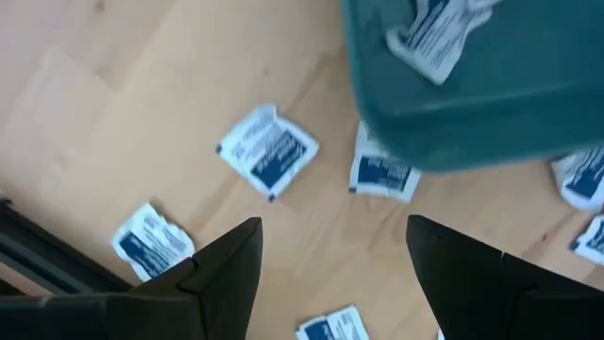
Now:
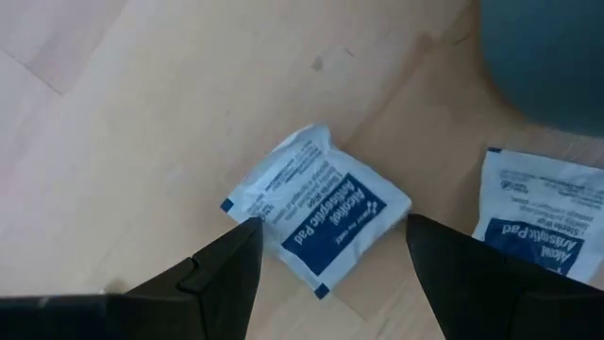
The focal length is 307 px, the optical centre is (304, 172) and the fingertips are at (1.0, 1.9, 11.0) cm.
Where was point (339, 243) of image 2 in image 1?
[281, 171]
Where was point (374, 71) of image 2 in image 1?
[297, 74]
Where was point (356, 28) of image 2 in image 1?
[285, 50]
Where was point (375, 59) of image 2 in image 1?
[297, 67]
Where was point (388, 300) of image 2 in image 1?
[310, 203]
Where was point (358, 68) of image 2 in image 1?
[288, 72]
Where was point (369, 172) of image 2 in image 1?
[297, 129]
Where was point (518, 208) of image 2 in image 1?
[376, 150]
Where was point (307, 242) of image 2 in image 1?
[264, 170]
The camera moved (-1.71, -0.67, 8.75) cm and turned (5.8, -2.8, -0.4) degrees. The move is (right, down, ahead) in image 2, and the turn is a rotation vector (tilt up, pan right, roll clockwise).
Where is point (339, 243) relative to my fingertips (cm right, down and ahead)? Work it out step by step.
Same point in image 1: (281, 171)
Lens distortion: small
Without the rotation = (281, 171) rotated by (-5.8, 2.8, 0.4) degrees = (296, 202)
Shift in x = 296 - 339 = -43 px
Pixels from centre = 296 - 304 = -8 px
Depth = (focal length * move right - pixels from centre * move ahead) / shift = (307 * (-1.71) - (-8) * 8.75) / (-43) = (-524.97 - (-70)) / (-43) = -454.97 / (-43) = 10.6 cm
Right of the camera = (x - centre x) * depth / focal length = (339 - 304) * 10.6 / 307 = 1.2 cm
Down from the camera = (y - centre y) * depth / focal length = (243 - 172) * 10.6 / 307 = 2.5 cm
Offset = (right, down, depth) - fingertips = (1.2, 2.5, 10.6) - (1.0, 1.9, 11.0) = (0.2, 0.6, -0.4) cm
Between the fingers? yes
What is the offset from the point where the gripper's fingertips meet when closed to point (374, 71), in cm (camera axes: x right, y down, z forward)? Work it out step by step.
Same point in image 1: (297, 74)
Lens distortion: small
Without the rotation = (297, 74) rotated by (-5.8, 2.8, 0.4) degrees = (313, 107)
Shift in x = 313 - 374 = -61 px
Pixels from centre = 313 - 304 = 9 px
Depth = (focal length * move right - pixels from centre * move ahead) / shift = (307 * (-1.71) - 9 * 8.75) / (-61) = (-524.97 - 78.75) / (-61) = -603.72 / (-61) = 9.9 cm
Right of the camera = (x - centre x) * depth / focal length = (374 - 304) * 9.9 / 307 = 2.3 cm
Down from the camera = (y - centre y) * depth / focal length = (71 - 172) * 9.9 / 307 = -3.3 cm
Offset = (right, down, depth) - fingertips = (2.3, -3.3, 9.9) - (1.0, 1.9, 11.0) = (1.3, -5.2, -1.1) cm
Between the fingers? no
